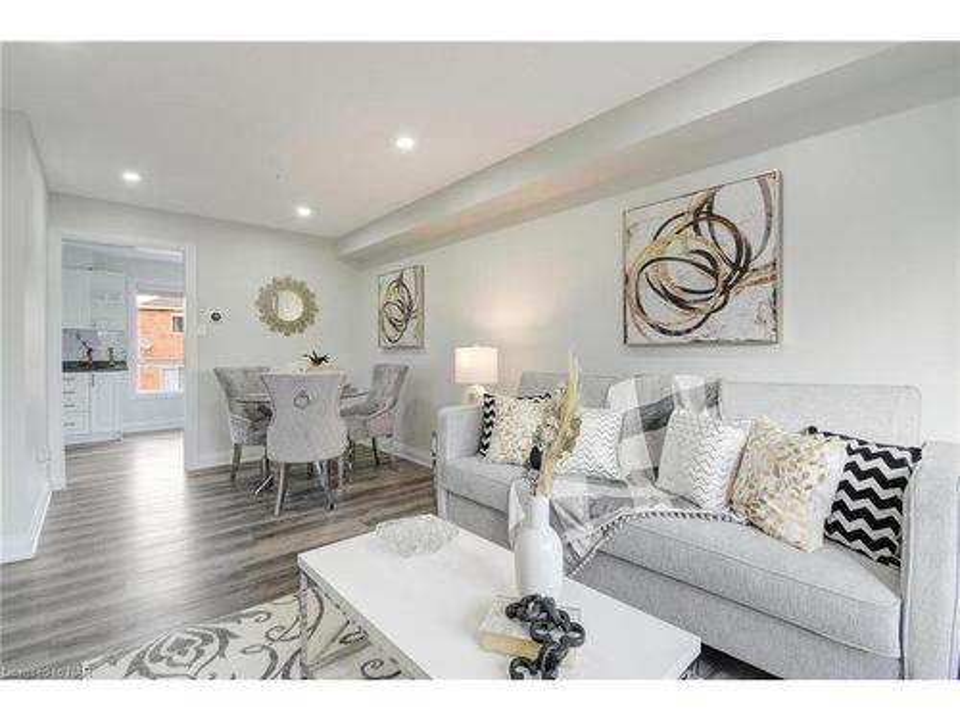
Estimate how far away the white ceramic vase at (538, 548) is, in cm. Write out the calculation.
Edges: (535, 495), (541, 596)
Actual size: about 25.9 cm
Apparent size = sqrt((541 - 535)^2 + (596 - 495)^2) = 101 px
Focal length: about 460 px
Depth = focal length * actual size / apparent size = 460 * 25.9 / 101 = 118.0 cm
